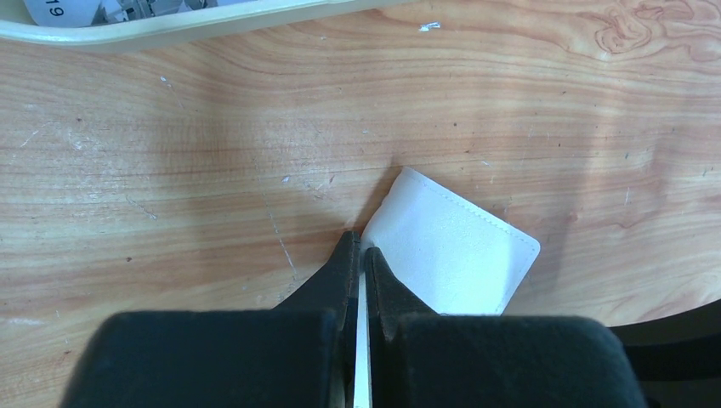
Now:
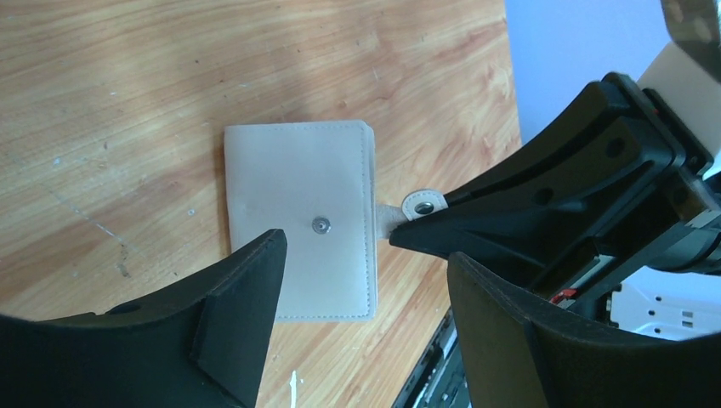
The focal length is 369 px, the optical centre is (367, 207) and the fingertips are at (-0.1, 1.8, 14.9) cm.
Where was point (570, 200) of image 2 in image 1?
out of view
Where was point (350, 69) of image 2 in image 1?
[603, 182]
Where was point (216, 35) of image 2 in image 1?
[488, 103]
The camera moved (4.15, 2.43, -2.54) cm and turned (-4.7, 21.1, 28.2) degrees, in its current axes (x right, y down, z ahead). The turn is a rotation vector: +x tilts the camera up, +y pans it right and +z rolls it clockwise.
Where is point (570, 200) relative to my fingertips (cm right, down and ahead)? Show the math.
In image 1: out of view, so can't triangulate
Depth by eye ≈ 15.2 cm
Right of the camera = (x − centre x) × depth ÷ focal length = (570 − 367) × 15.2 ÷ 369 = 8.4 cm
Down from the camera = (y − centre y) × depth ÷ focal length = (200 − 207) × 15.2 ÷ 369 = -0.3 cm
From the fingertips = (right, down, depth) − fingertips = (8.4, -0.3, 15.2) − (-0.1, 1.8, 14.9) = (8.5, -2.1, 0.3) cm
Would the fingertips close on that exact spot? no
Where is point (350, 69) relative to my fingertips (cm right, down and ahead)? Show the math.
In image 1: (603, 182)
Lens distortion: small
Corrected for the turn = (603, 182) rotated by (4.7, -21.1, -28.2) degrees = (409, 92)
Parallax in x = 409 − 350 = 59 px
Pixels from centre = 409 − 367 = 42 px
Depth = (focal length × move right − pixels from centre × move ahead) ÷ parallax = (369 × 4.15 − 42 × (-2.54)) ÷ 59 = (1531.35 − (-106.68)) ÷ 59 = 1638.03 ÷ 59 = 27.8 cm
Right of the camera = (x − centre x) × depth ÷ focal length = (350 − 367) × 27.8 ÷ 369 = -1.3 cm
Down from the camera = (y − centre y) × depth ÷ focal length = (69 − 207) × 27.8 ÷ 369 = -10.4 cm
From the fingertips = (right, down, depth) − fingertips = (-1.3, -10.4, 27.8) − (-0.1, 1.8, 14.9) = (-1.2, -12.2, 12.9) cm
Would the fingertips close on that exact spot? no
